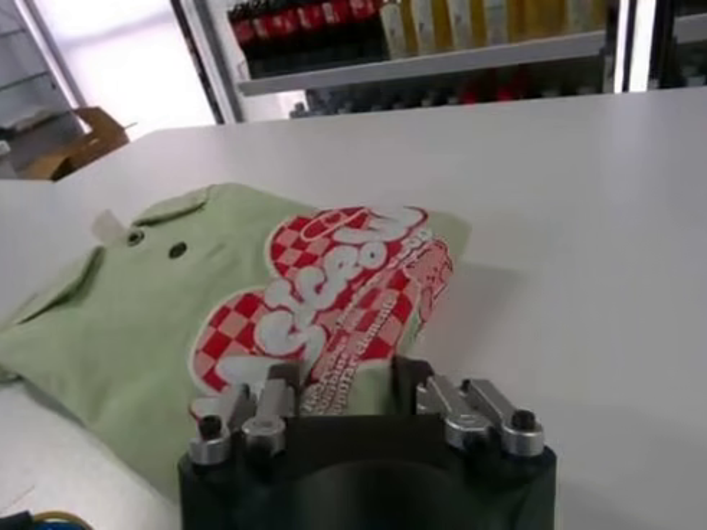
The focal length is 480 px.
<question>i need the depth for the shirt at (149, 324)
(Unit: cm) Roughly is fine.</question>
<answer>~29 cm</answer>
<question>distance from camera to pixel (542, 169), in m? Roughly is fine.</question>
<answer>~0.36 m</answer>
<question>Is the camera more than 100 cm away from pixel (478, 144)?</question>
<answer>no</answer>
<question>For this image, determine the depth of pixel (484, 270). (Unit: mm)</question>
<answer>~282 mm</answer>
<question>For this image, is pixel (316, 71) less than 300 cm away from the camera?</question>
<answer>yes</answer>
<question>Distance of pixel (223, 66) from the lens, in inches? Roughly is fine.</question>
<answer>~82 in</answer>
